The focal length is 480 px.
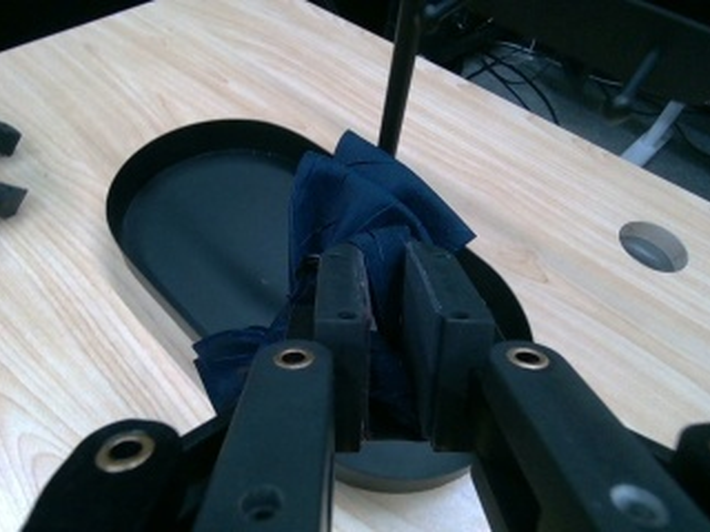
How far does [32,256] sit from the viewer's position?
30.4cm

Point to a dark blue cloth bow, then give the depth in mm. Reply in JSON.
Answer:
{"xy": [367, 211], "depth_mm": 133}

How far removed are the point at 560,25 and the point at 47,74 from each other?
439 millimetres

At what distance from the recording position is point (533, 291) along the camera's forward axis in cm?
32.4

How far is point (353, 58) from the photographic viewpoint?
1.589ft

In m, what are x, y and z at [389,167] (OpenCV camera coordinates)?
(0.010, -0.030, 0.147)

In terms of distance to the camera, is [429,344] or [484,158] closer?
[429,344]

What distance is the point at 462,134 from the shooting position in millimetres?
425

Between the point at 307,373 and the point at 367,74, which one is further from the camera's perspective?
the point at 367,74

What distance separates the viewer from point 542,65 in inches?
69.69

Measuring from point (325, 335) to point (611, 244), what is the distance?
342 millimetres

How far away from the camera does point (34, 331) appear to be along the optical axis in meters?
0.272

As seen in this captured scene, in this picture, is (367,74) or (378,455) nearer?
(378,455)

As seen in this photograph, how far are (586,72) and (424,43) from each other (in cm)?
50.9

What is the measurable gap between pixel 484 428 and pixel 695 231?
390 millimetres

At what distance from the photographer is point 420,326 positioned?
0.089 metres

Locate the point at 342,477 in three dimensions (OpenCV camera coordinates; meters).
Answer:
(-0.006, 0.102, 0.230)

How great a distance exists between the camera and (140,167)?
33.5 centimetres
